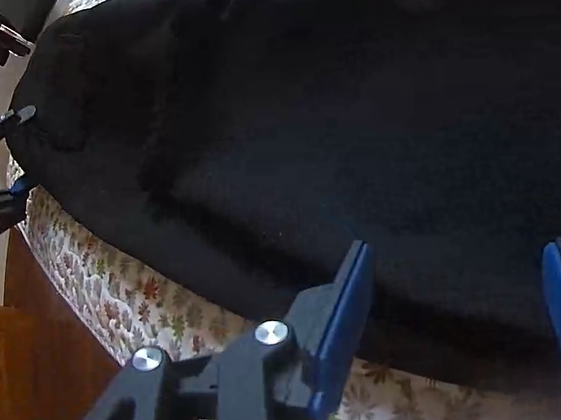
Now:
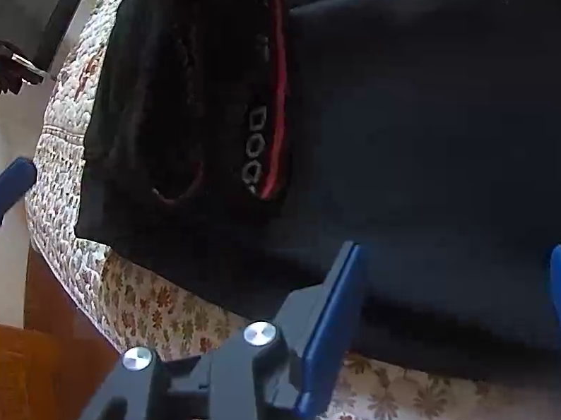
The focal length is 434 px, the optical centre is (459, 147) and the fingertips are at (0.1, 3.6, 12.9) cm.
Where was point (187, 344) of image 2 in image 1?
[178, 341]
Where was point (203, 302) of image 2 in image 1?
[196, 297]
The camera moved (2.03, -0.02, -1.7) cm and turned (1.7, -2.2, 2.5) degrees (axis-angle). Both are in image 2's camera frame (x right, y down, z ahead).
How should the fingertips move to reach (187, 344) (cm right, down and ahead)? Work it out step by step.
Match in image 1: (178, 341)
Lens distortion: significant, but it mostly cancels in the depth
Corrected for the turn = (178, 341) rotated by (-1.7, 2.2, -2.5) degrees = (206, 364)
Shift in y = 364 - 344 = 20 px
Pixels from centre = 364 - 147 = 217 px
Depth = (focal length * move down - pixels from centre * move ahead) / shift = (434 * (-0.02) - 217 * (-1.7)) / 20 = (-8.68 - (-368.9)) / 20 = 360.22 / 20 = 18.0 cm
Right of the camera ≈ -14.5 cm
Down from the camera ≈ 10.5 cm
Offset = (right, down, depth) - fingertips = (-14.5, 10.5, 18.0) - (0.1, 3.6, 12.9) = (-14.6, 6.9, 5.1) cm
Would the fingertips close on that exact spot? no
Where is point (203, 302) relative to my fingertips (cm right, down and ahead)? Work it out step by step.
Match in image 1: (196, 297)
Lens distortion: too large to triangulate
Estimated depth ≈ 19.5 cm
Right of the camera ≈ -14.0 cm
Down from the camera ≈ 8.5 cm
Offset = (right, down, depth) - fingertips = (-14.0, 8.5, 19.5) - (0.1, 3.6, 12.9) = (-14.1, 4.9, 6.6) cm
Would the fingertips close on that exact spot? no
